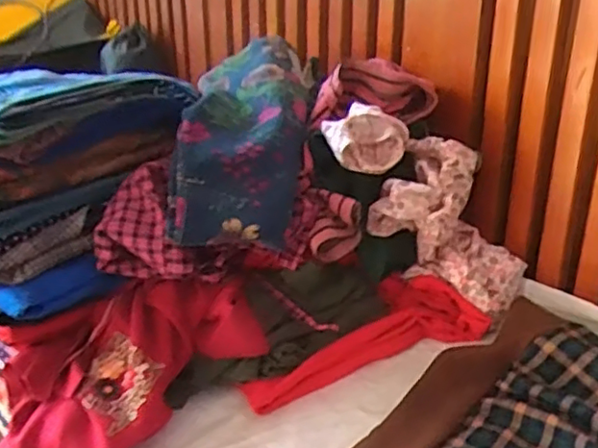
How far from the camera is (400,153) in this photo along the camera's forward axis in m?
0.656

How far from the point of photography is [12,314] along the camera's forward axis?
603mm

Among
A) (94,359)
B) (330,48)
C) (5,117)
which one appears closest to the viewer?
(5,117)

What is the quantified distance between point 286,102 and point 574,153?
299 mm

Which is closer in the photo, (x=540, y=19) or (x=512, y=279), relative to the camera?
(x=540, y=19)

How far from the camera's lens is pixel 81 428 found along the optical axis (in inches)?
22.62

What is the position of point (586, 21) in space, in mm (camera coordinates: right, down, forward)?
(272, -191, 601)

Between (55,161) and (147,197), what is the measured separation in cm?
9.6

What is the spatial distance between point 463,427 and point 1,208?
48.0 centimetres

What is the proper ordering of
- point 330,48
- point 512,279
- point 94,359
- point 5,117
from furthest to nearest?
point 330,48 > point 512,279 > point 94,359 > point 5,117

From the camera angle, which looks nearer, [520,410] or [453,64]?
[520,410]

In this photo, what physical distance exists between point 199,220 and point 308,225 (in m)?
0.114

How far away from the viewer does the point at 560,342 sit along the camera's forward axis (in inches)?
23.19

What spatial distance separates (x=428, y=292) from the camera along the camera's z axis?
27.47 inches

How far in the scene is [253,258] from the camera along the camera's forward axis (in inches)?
25.71

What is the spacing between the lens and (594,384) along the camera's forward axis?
0.575 meters

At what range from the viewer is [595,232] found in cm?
64.2

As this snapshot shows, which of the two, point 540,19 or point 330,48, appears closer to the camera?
point 540,19

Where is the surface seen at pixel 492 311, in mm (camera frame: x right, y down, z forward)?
(206, 92, 676)

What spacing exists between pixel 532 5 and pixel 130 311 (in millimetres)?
506

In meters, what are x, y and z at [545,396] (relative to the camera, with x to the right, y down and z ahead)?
(0.226, 0.158, 0.584)

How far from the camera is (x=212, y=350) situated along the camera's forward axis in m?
0.626

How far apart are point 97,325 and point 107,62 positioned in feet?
2.160
